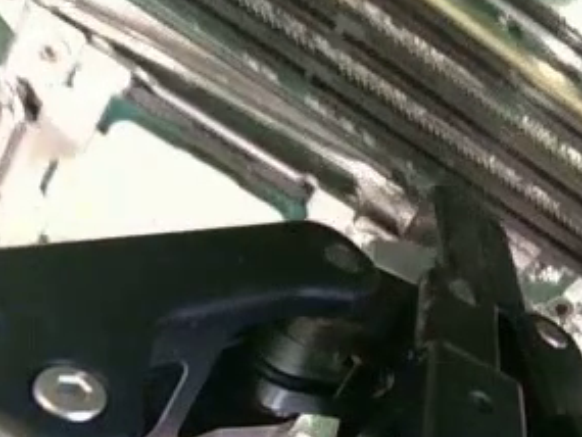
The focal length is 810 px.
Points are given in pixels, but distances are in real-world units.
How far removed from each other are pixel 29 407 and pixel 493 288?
8.5 cm

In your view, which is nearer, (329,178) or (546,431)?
(546,431)

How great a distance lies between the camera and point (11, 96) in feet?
0.539

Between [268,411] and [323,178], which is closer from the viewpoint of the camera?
[268,411]

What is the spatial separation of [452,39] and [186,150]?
5.5 cm

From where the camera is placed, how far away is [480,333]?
11.5 centimetres

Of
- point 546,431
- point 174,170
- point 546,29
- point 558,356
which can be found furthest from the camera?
point 174,170

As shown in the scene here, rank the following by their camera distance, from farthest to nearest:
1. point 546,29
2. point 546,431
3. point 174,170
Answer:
1. point 174,170
2. point 546,29
3. point 546,431

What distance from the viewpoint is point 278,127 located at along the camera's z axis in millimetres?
161

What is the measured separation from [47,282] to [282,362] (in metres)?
0.036

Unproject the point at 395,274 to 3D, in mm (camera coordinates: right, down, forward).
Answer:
(17, 9, 127)

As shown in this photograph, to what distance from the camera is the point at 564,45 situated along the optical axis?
144 mm

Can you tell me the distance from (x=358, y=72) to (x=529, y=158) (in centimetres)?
3.7

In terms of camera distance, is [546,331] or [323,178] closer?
[546,331]

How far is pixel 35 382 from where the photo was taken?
72 millimetres

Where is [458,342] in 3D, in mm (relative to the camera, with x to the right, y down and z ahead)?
(23, 17, 109)

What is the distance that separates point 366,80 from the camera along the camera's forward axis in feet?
0.503

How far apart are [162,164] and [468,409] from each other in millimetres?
94

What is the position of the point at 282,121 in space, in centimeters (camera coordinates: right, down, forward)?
(-0.1, -1.9, 16.0)

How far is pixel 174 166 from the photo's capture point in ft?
0.537

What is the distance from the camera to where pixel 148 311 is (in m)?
0.087

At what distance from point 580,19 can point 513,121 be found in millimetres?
22

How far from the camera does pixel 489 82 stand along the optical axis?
0.149 m
